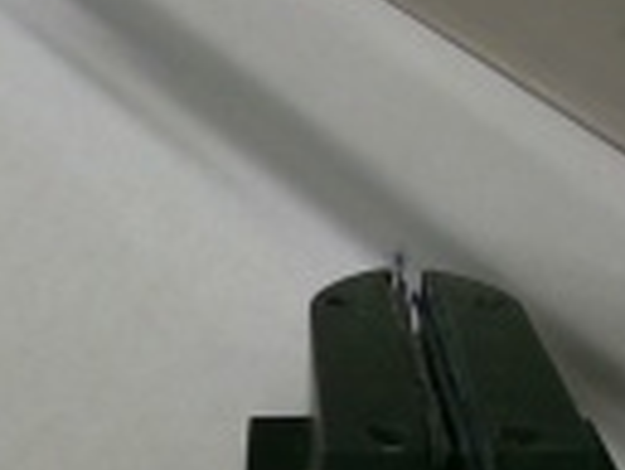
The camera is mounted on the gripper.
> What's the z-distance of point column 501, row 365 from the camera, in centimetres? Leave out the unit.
8.7
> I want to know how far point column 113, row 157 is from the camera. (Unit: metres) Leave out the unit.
0.153
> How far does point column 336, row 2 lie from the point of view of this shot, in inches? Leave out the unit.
6.2
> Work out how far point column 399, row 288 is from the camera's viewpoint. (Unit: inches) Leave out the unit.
4.7
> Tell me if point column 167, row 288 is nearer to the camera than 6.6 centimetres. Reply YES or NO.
NO.
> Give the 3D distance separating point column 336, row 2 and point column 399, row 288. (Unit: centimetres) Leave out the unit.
5.7
